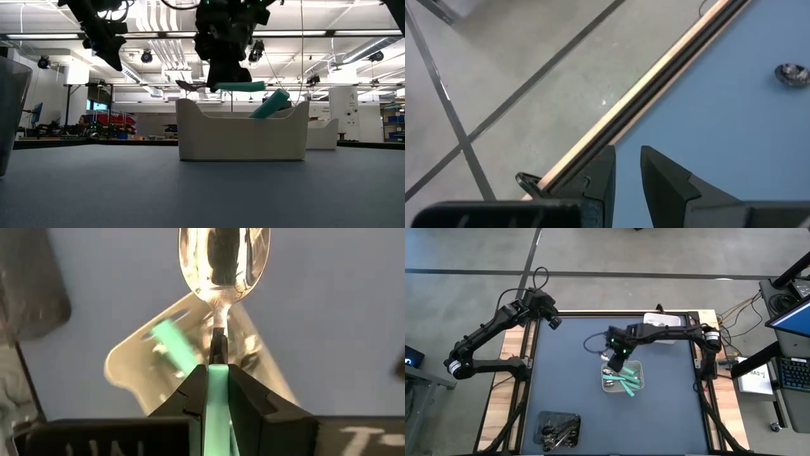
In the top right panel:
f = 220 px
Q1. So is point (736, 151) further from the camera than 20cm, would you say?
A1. yes

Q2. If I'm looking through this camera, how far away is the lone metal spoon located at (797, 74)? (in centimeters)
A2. 30.8cm or so.

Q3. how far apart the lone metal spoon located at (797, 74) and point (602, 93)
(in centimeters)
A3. Roughly 109.1cm.

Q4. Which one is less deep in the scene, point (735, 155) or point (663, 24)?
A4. Point (735, 155).

